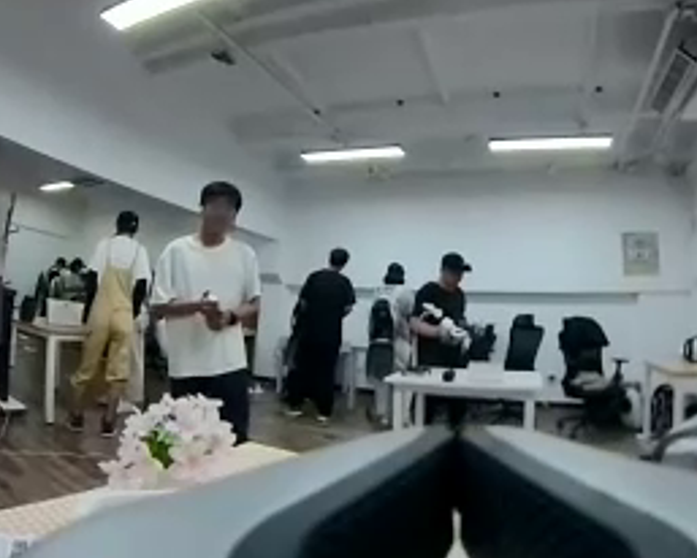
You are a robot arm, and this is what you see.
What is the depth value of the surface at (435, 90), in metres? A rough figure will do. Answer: Approximately 3.79 m.
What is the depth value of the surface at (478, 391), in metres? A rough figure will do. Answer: Approximately 2.06 m.
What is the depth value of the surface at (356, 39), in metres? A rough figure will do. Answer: Approximately 3.23 m.
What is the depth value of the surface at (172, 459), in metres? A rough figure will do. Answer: Approximately 0.65 m.
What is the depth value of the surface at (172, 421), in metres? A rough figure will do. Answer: Approximately 0.68 m.
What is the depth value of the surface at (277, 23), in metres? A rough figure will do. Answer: Approximately 3.12 m.
